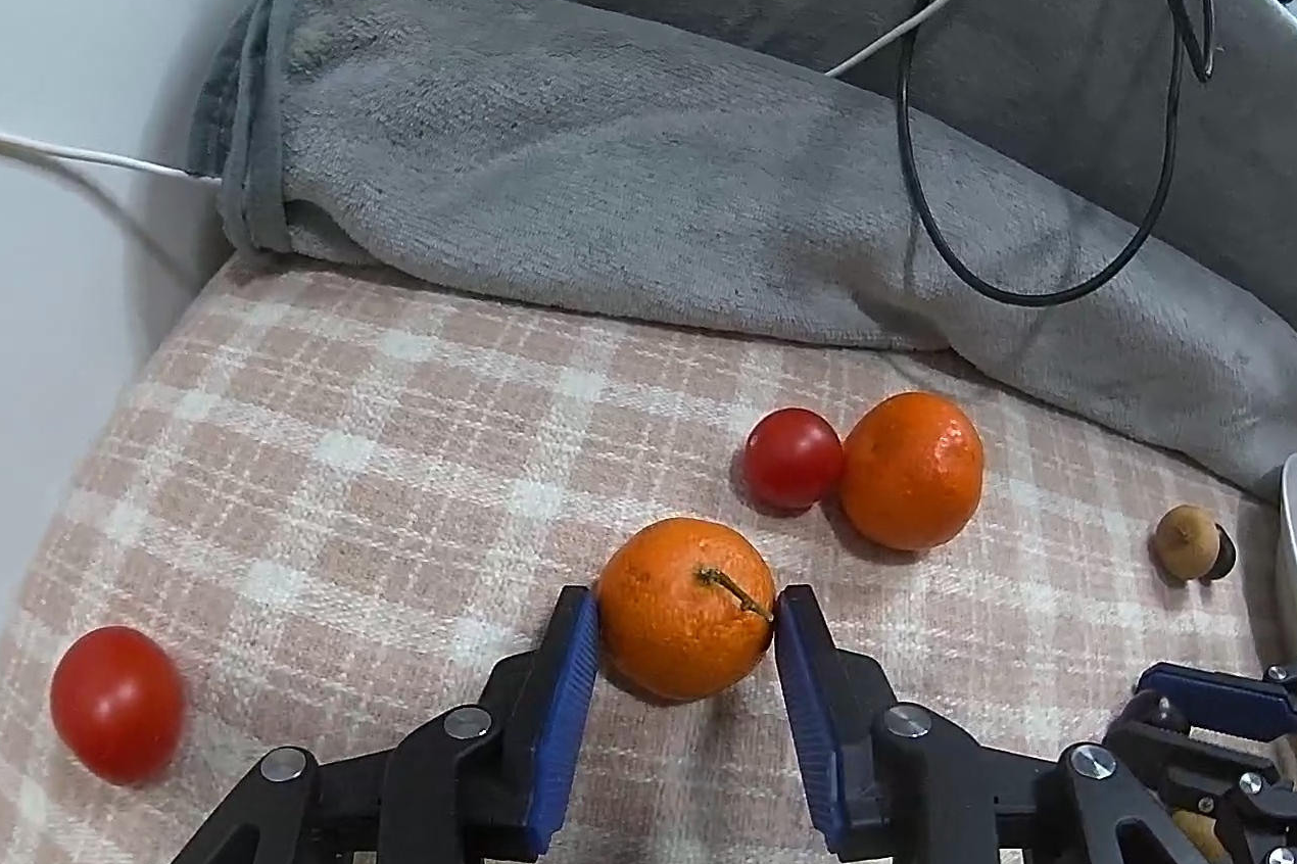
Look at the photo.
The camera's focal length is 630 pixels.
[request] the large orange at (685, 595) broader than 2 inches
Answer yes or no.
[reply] no
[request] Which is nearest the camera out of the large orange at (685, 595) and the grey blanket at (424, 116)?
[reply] the large orange
